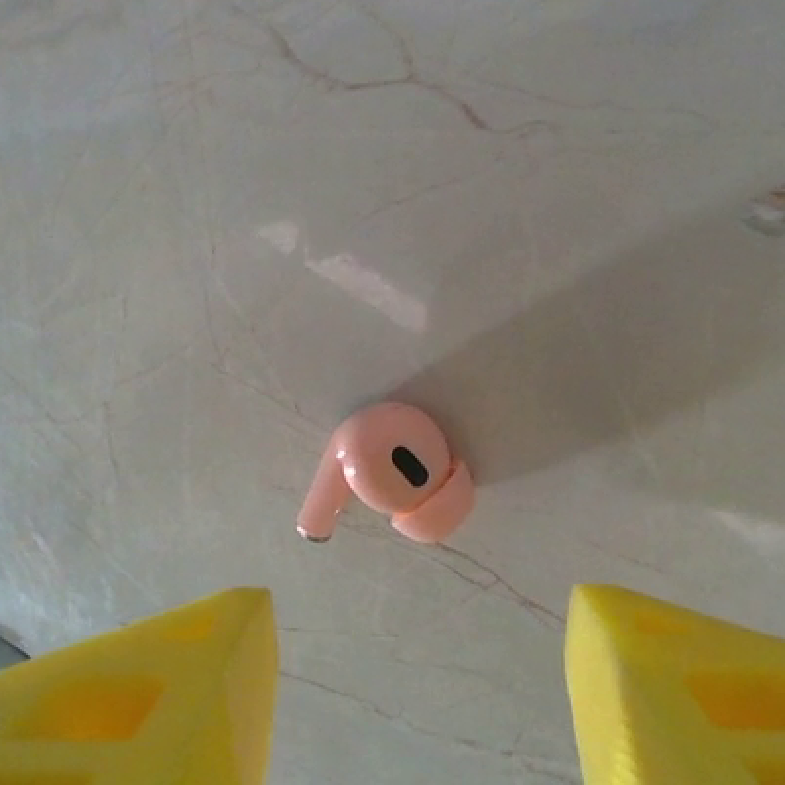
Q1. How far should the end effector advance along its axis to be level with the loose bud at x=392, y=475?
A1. about 2.0 centimeters

